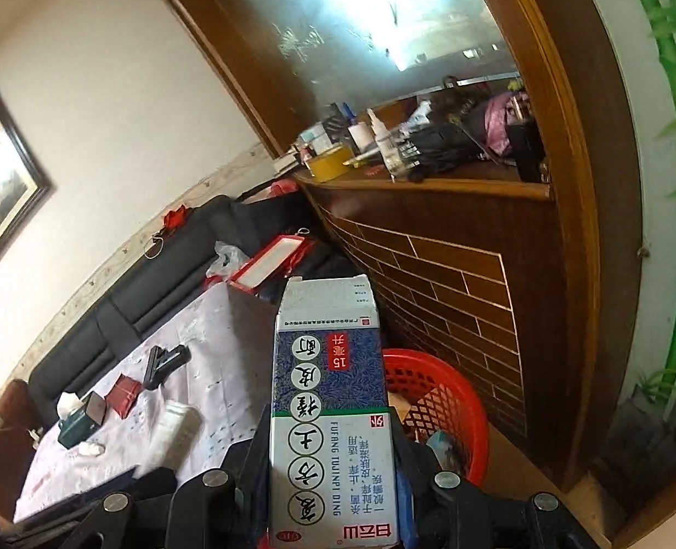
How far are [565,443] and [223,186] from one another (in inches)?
71.91

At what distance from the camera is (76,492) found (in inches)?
15.22

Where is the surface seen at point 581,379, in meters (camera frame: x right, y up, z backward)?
(0.356, -0.136, -0.377)

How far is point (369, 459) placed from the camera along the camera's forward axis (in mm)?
82

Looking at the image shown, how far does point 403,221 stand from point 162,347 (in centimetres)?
57.7

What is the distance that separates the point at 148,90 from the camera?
1426 mm

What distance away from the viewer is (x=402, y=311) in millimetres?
884

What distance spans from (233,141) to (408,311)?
1400 millimetres

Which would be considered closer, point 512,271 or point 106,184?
point 512,271

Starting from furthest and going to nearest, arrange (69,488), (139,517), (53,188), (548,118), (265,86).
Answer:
(53,188)
(265,86)
(69,488)
(548,118)
(139,517)

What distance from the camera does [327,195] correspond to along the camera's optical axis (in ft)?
2.735

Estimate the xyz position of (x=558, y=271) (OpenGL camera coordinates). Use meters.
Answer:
(0.262, 0.014, -0.340)

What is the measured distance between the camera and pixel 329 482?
0.256 ft

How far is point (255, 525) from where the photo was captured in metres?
0.059

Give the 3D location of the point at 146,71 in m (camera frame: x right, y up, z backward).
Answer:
(-1.011, 1.167, -1.382)

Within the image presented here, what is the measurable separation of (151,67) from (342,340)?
201.9 cm

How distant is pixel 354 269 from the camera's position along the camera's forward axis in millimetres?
1209

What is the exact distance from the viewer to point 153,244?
62.76 inches

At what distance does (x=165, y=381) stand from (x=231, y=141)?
1.502 meters

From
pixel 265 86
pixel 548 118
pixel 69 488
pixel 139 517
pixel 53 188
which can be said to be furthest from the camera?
pixel 53 188

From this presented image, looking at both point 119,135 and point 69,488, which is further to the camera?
point 119,135

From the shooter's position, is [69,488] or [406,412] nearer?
[406,412]

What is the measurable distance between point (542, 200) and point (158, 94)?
1.883m
